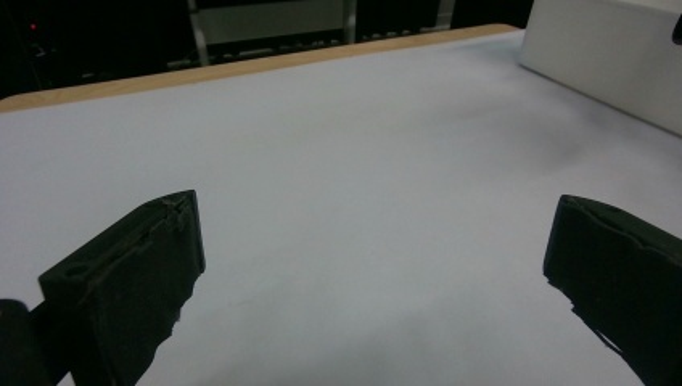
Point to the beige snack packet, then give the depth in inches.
I can't tell, because I don't see any beige snack packet.

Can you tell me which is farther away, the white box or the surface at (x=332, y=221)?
Farther: the white box

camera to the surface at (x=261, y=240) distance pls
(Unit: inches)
Approximately 8.5 inches.

